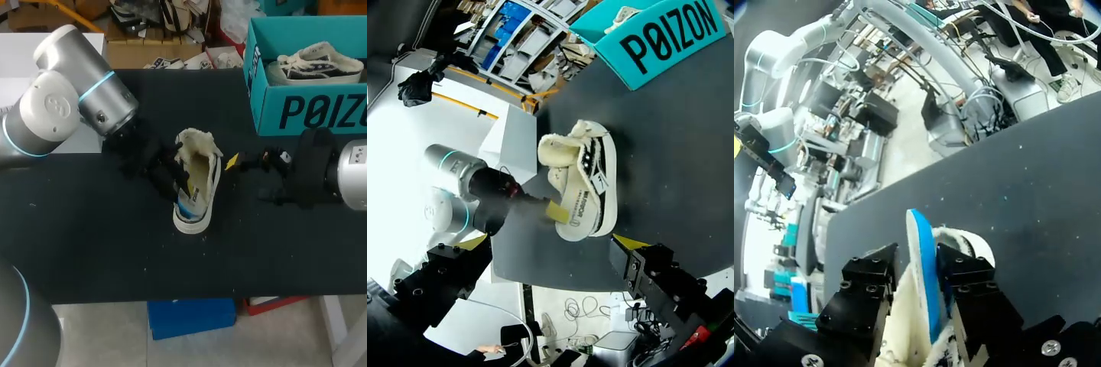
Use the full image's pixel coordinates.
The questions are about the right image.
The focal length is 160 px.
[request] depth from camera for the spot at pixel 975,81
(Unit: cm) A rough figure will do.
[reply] Maybe 77 cm.
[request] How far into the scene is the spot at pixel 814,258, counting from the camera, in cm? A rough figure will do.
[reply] Somewhere near 90 cm.
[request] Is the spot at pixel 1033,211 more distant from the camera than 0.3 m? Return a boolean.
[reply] False
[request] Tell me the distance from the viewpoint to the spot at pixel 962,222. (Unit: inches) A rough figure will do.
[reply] Somewhere near 7 in.
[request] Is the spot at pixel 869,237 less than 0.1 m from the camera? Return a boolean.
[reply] False
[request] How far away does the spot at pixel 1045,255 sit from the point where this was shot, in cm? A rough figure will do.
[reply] 11 cm.
